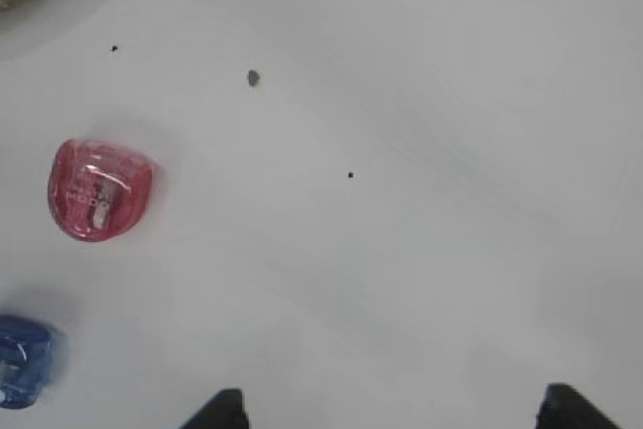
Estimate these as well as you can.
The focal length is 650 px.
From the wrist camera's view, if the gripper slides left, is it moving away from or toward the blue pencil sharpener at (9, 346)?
Toward.

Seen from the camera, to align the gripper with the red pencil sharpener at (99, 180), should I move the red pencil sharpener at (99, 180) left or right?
Right.

